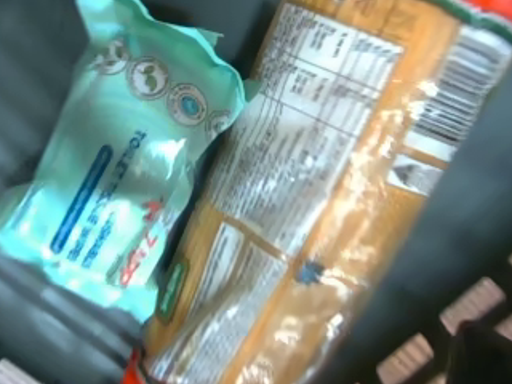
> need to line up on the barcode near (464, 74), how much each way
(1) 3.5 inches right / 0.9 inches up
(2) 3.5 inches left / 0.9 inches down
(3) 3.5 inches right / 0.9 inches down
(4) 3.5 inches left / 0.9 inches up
(1) 3.5 inches right / 0.9 inches up
